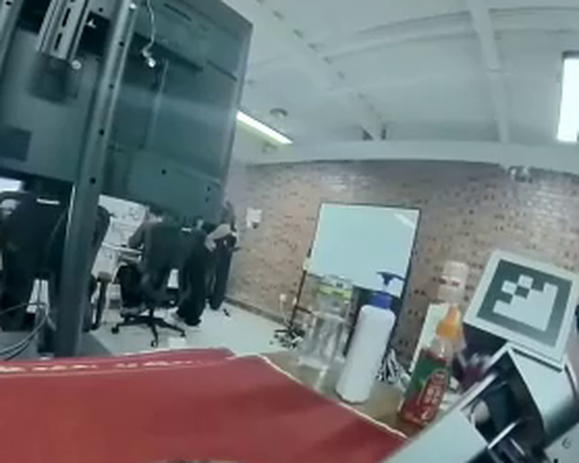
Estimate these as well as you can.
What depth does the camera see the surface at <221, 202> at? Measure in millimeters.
~919 mm

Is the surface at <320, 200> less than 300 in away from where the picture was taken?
yes

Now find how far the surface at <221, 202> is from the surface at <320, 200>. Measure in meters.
~4.251 m

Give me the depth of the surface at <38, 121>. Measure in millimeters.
~496 mm

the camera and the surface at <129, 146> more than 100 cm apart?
no

